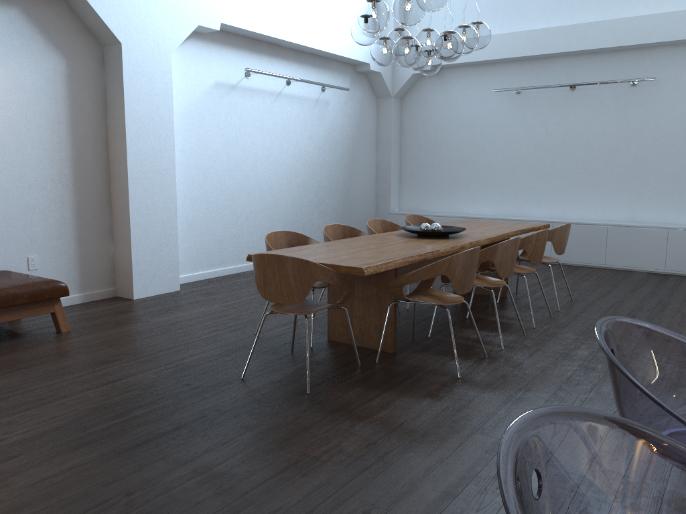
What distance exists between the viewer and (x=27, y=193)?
17.8ft

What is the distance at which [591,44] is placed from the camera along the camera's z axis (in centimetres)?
813

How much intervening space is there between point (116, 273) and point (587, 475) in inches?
238

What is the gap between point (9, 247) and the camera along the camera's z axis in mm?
5355

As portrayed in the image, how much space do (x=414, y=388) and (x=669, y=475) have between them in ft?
9.36

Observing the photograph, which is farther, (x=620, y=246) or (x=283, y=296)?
(x=620, y=246)

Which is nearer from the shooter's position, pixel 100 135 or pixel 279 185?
pixel 100 135

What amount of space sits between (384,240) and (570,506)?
421cm

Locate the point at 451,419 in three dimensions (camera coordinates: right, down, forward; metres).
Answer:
(0.59, 0.88, 3.23)

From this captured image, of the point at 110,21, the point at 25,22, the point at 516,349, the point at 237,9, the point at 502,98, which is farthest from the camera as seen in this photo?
the point at 502,98

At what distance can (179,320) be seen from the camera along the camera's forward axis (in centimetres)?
529

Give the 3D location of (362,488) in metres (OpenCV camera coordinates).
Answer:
(0.08, 0.98, 2.53)

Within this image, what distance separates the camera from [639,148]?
27.0 feet

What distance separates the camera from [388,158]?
33.4 feet

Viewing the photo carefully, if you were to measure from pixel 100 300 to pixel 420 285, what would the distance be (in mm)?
3492

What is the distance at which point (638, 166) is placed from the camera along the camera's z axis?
825cm

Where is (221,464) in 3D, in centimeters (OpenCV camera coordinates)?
(-56, 95, 273)

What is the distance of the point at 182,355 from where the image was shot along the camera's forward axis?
4.30 meters

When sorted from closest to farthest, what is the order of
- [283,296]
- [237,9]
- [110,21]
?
[283,296], [110,21], [237,9]

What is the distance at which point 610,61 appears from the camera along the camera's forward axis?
829 cm

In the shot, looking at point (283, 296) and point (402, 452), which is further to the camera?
point (283, 296)

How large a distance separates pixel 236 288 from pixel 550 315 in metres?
3.35

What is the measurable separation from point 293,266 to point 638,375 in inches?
95.2
